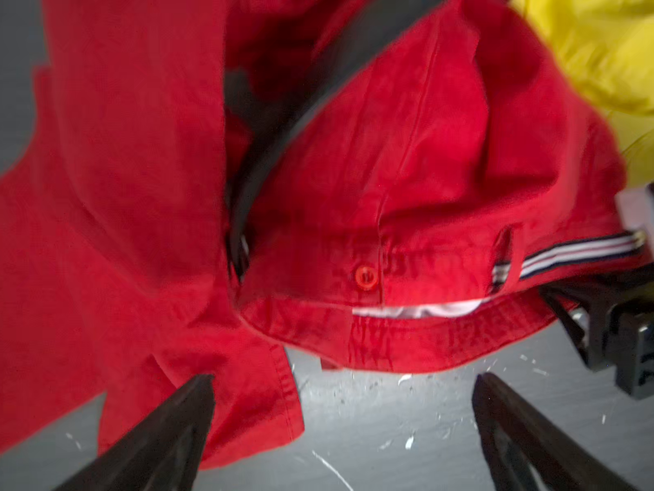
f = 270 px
the table seen at column 404, row 424 depth - 27.5 centimetres.
the surface at column 350, row 243/the surface at column 354, row 384 closer to camera - The surface at column 350, row 243.
the surface at column 105, row 338 distance from lens - 23.8 centimetres.
depth reading for the surface at column 505, row 195 - 16.5 centimetres.
